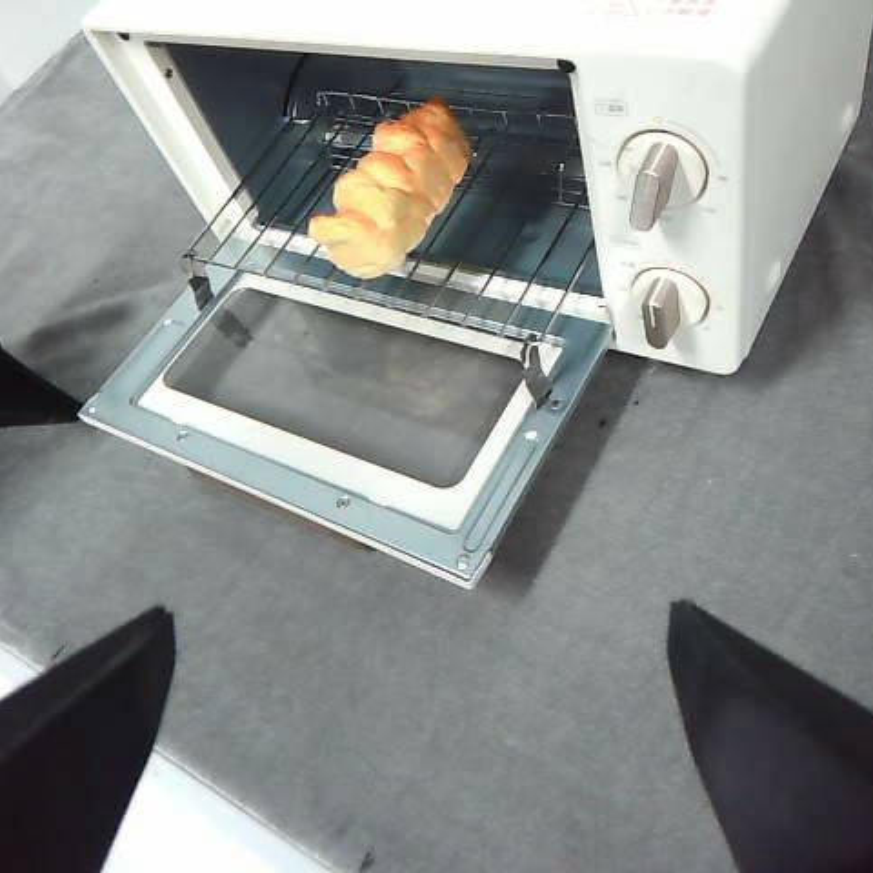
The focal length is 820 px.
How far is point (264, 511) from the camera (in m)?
0.487
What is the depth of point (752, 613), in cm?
37.6
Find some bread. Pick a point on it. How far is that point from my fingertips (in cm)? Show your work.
Where the fingertips would meet: pixel (426, 631), depth ~ 12.3 cm
Bread: pixel (390, 186), depth ~ 42.6 cm
Ahead = object depth - fingertip depth = 42.6 - 12.3 = 30.3 cm
Right of the fingertips ~ -1.7 cm
Down from the fingertips ~ -15.8 cm
Straight-line distance = sqrt(ahead**2 + right**2 + down**2) = sqrt(30.3**2 + (-1.7)**2 + (-15.8)**2) = 34.2 cm
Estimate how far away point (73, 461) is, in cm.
55.0
